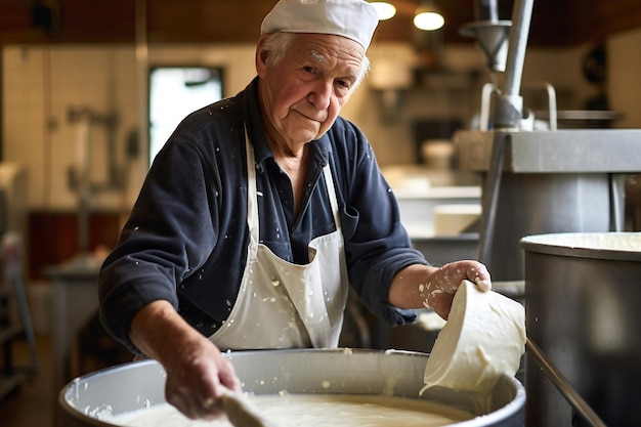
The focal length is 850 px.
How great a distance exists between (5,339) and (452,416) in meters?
4.50

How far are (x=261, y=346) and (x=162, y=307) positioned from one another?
544mm

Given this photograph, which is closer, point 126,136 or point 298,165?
point 298,165

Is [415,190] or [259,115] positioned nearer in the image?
[259,115]

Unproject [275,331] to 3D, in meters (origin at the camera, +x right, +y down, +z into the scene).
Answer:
(-0.09, 0.24, 1.72)

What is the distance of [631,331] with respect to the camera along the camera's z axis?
1.25 m

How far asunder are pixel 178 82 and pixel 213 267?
6.26 m

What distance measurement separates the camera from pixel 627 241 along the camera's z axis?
1.71 meters

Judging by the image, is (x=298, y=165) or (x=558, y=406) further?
(x=298, y=165)

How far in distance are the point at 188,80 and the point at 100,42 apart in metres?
0.87

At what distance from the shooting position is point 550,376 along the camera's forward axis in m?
1.31

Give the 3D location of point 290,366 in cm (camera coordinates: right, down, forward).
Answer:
(-5, 27, 152)

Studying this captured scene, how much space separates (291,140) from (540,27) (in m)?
6.86

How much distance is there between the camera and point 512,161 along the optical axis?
6.70 feet

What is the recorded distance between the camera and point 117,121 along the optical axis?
7.64 metres

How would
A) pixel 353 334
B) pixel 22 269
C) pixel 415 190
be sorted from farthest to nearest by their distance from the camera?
pixel 22 269 > pixel 415 190 > pixel 353 334

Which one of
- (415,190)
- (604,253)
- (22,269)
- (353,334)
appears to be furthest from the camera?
(22,269)

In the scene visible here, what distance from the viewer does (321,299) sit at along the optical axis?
1.75 m

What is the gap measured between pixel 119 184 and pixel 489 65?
5.63 metres

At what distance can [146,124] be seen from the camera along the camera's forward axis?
7645mm

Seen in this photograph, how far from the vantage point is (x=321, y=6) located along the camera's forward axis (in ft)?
5.10

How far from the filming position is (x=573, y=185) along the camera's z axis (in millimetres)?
2107

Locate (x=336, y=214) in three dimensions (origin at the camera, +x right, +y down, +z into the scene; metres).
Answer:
(0.03, 0.00, 1.78)
